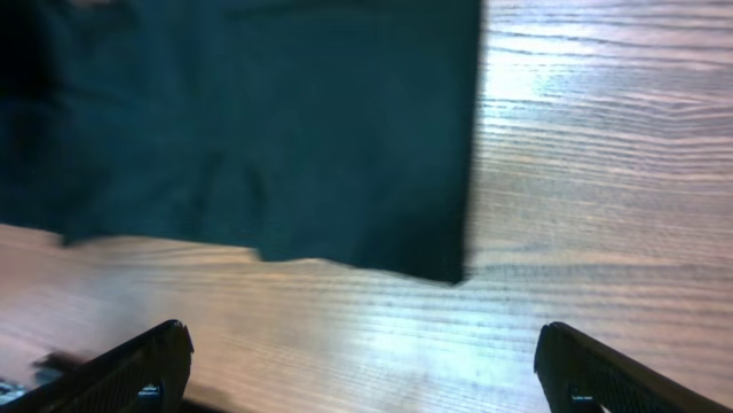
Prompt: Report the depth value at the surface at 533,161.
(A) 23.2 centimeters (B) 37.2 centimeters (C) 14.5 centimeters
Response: (A)

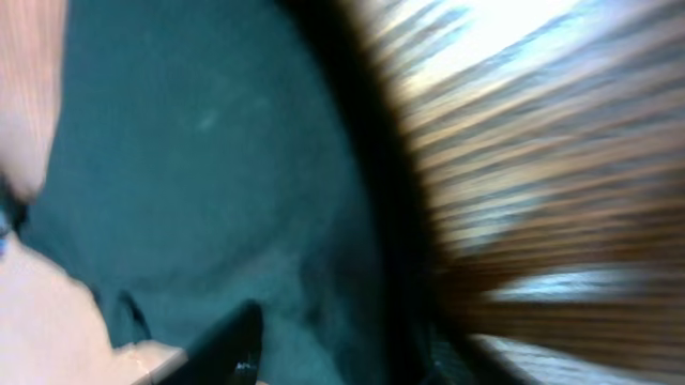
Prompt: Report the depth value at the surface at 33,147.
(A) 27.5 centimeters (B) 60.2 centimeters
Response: (A)

